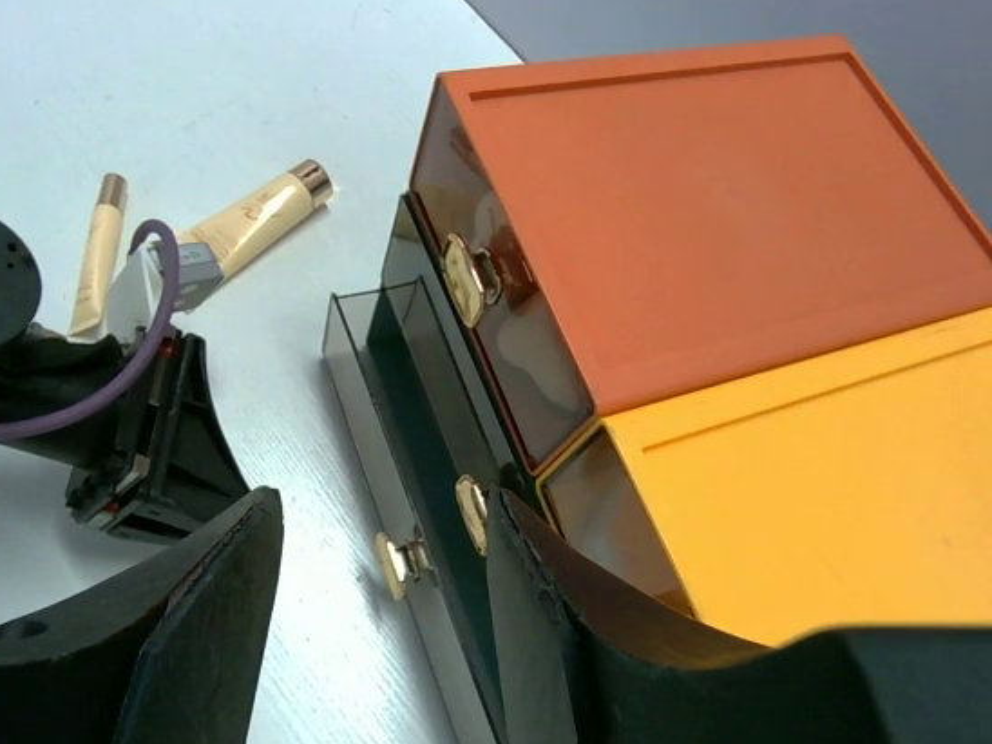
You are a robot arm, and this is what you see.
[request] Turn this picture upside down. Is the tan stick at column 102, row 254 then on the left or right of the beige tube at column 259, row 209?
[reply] Right.
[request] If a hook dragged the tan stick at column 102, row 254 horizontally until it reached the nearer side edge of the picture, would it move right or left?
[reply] Left.
